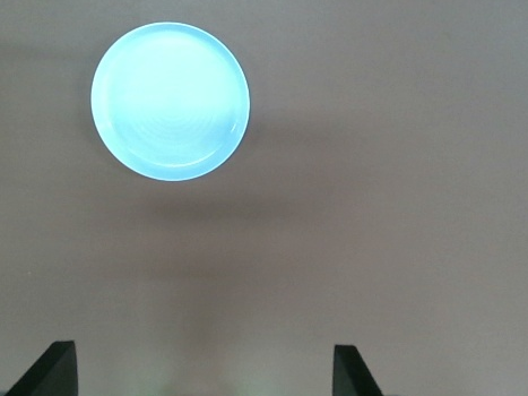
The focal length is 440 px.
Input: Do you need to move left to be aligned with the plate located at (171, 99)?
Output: Yes.
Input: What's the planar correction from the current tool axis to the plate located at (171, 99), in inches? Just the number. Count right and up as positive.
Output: (-2.6, 5.3)
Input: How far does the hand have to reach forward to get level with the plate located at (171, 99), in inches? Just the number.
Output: 15.1
